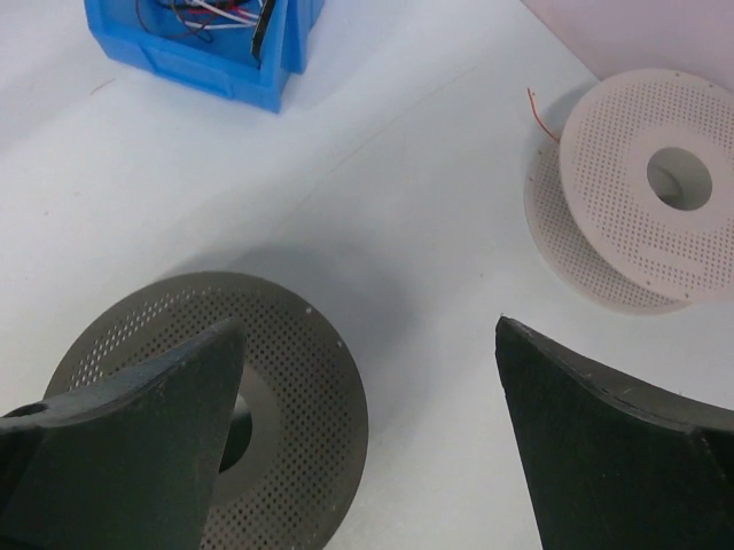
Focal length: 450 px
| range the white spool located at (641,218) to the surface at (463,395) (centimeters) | 19.3 |
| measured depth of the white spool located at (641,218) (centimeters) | 33.8 |
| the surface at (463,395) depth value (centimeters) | 35.6 |
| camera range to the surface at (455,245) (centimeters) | 38.7 |
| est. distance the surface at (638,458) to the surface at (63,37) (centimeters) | 52.2 |
